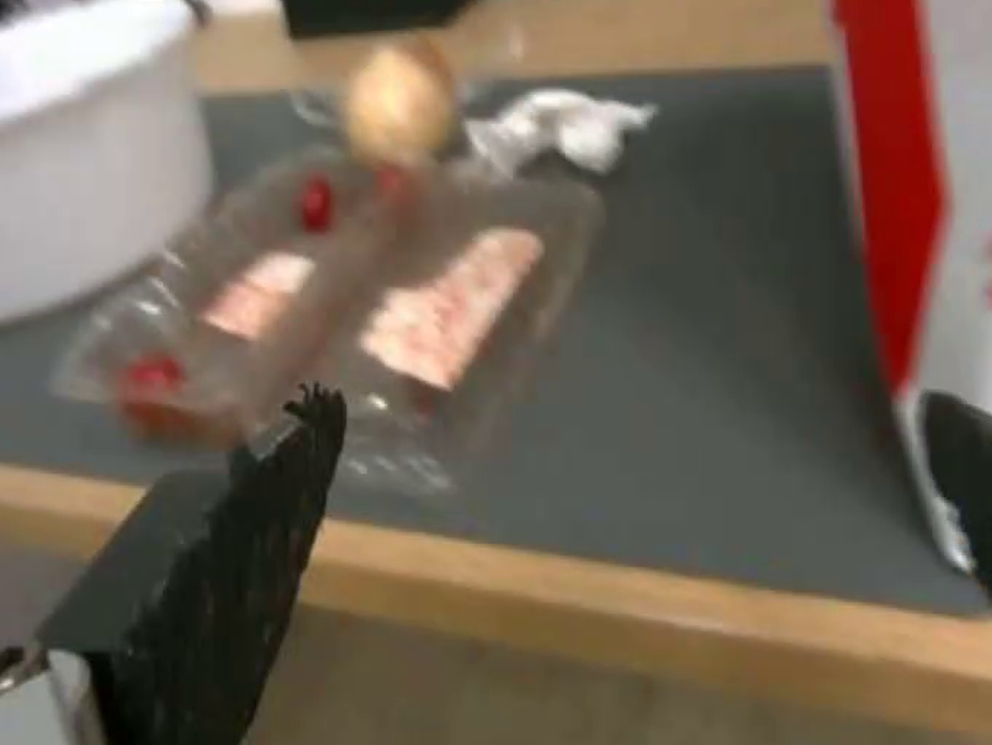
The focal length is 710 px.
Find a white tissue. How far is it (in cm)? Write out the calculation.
Position in the image: (551, 118)
Opposite edges: (466, 134), (640, 129)
Apparent span = sqrt((640 - 466)^2 + (134 - 129)^2) = 174 px
Actual span ≈ 12.1 cm
Distance = focal length * actual span / apparent span = 710 * 12.1 / 174 = 49.4 cm
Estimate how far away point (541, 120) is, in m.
0.47
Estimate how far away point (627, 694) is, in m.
1.09
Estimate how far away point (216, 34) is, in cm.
89.2
